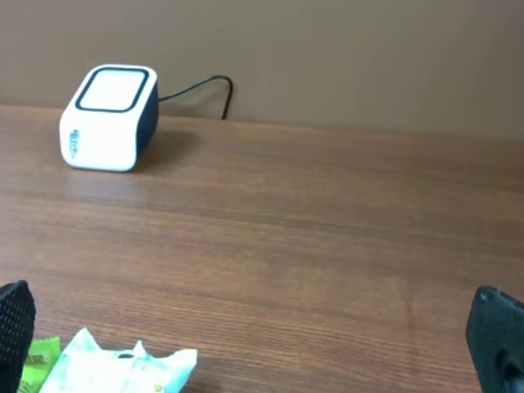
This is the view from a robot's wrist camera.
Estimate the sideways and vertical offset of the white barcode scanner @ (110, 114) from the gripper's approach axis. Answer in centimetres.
You'd move 15.5 centimetres to the left and 10.7 centimetres down.
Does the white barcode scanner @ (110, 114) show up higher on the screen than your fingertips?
Yes.
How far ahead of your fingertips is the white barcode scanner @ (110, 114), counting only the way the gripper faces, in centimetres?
38.5 centimetres ahead.
